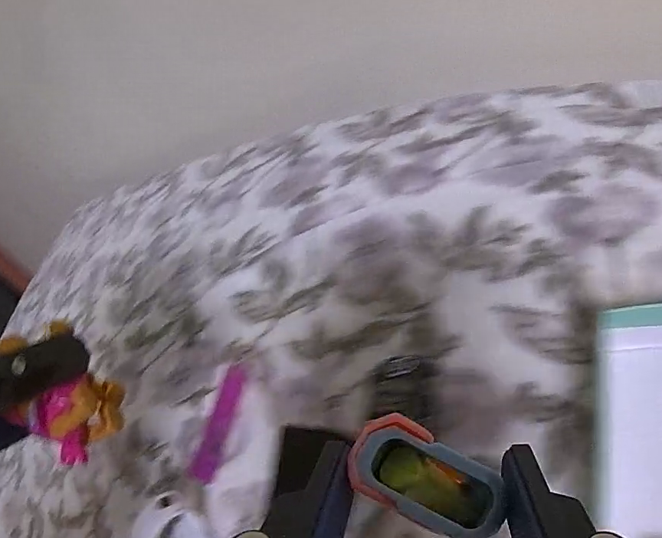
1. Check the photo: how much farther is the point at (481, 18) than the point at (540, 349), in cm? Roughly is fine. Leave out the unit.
13
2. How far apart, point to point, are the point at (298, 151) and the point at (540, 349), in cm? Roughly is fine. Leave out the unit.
32
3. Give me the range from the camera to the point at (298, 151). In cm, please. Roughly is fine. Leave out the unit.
46
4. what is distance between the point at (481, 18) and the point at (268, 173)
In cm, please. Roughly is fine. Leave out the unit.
25
